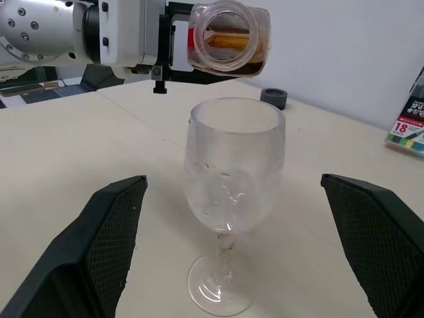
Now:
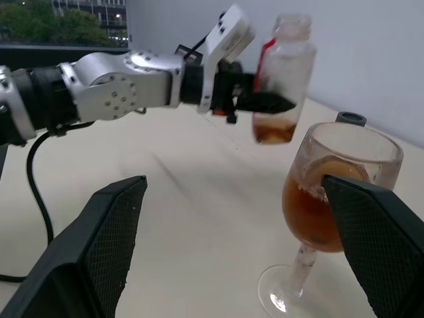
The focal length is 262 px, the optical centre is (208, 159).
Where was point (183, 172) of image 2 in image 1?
[104, 175]
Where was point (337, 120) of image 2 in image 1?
[262, 99]
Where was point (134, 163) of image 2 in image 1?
[46, 175]
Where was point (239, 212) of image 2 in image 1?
[164, 206]
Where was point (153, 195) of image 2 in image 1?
[68, 206]
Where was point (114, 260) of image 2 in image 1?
on the gripper
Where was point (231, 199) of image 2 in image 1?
[156, 195]
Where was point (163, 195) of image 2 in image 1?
[80, 204]
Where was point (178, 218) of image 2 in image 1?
hidden
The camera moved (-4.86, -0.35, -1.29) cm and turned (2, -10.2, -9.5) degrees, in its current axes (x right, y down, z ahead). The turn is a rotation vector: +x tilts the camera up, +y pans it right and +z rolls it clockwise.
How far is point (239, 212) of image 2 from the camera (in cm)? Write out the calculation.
Same point in image 1: (164, 206)
Lens distortion: small
With the camera's turn undone = (164, 206) rotated by (-2, 10.2, 9.5) degrees = (203, 211)
Disparity in x = 203 - 239 = -36 px
Pixels from centre = 203 - 208 = -5 px
Depth = (focal length · move right - pixels from centre · move ahead) / disparity = (262 · (-4.86) - (-5) · (-1.29)) / (-36) = (-1273.32 - 6.45) / (-36) = -1279.77 / (-36) = 35.5 cm
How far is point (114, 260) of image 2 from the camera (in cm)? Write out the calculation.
Same point in image 1: it moves with the camera, so can't triangulate
Depth by eye ≈ 7.0 cm
